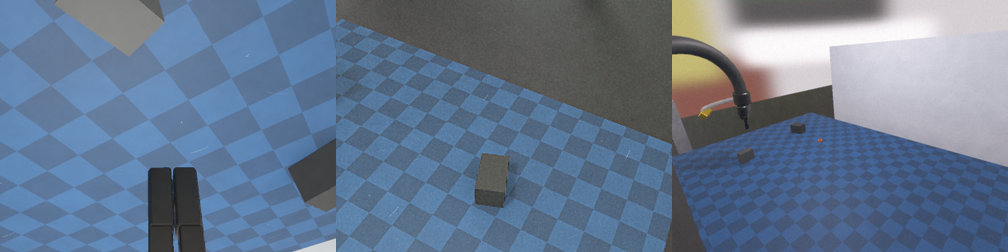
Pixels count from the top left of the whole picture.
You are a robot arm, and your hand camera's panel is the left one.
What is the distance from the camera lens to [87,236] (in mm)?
466

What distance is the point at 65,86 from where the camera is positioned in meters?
0.262

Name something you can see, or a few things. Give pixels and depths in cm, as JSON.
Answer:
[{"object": "box", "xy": [332, 175], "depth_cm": 36.0}]

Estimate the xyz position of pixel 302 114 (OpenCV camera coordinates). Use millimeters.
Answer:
(135, -13, 333)

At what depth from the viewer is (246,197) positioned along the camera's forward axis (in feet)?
1.459

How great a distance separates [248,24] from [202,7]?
1.60 inches

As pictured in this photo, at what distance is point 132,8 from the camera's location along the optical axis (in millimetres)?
174

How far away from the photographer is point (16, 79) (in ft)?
0.821

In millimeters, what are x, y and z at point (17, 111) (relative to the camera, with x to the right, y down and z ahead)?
(-132, -13, 275)

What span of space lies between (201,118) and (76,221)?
0.236 meters

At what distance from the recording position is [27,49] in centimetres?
23.1

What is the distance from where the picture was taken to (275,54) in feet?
0.889

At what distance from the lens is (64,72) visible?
0.252m
